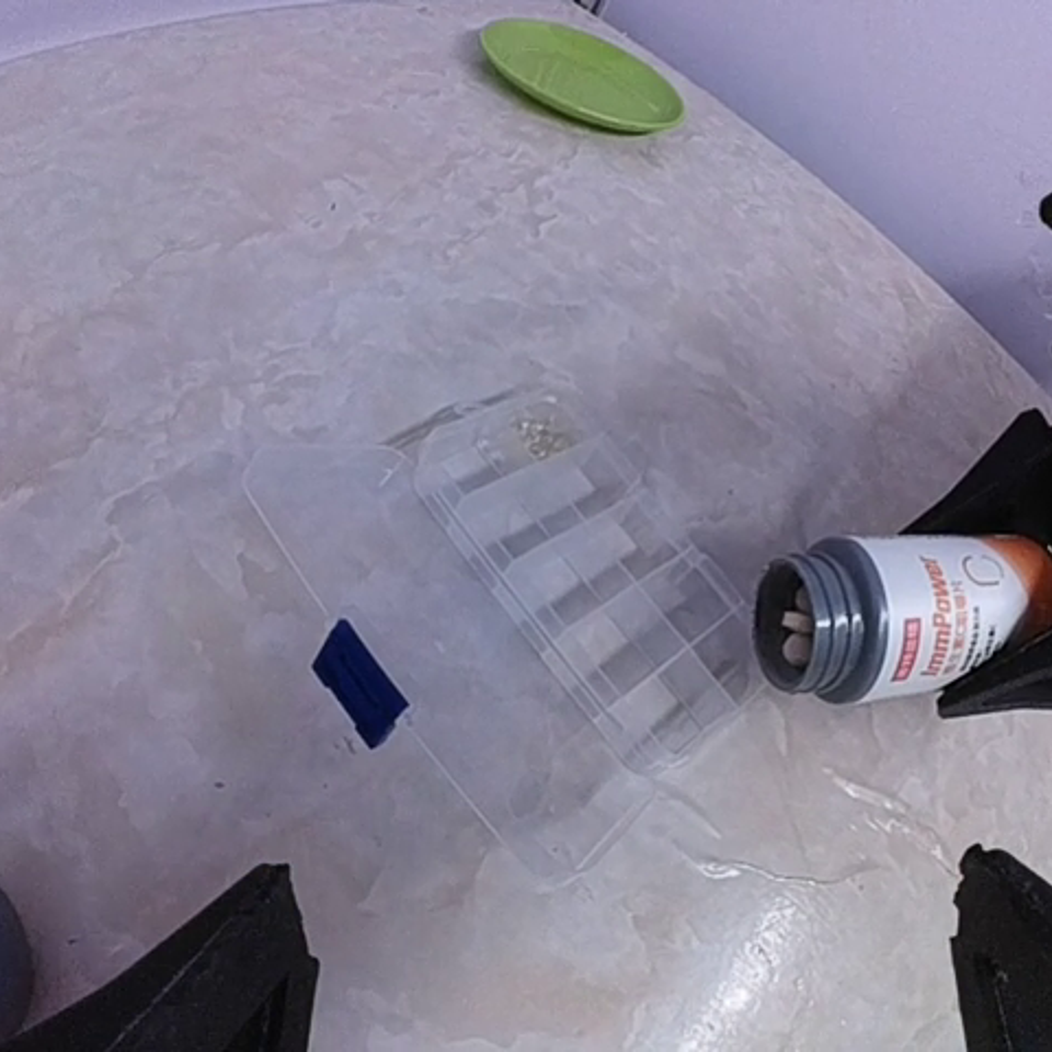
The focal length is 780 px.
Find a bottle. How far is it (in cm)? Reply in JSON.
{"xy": [868, 619], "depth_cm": 21.0}
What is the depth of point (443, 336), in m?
0.290
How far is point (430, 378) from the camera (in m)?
0.275
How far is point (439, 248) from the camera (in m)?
0.317
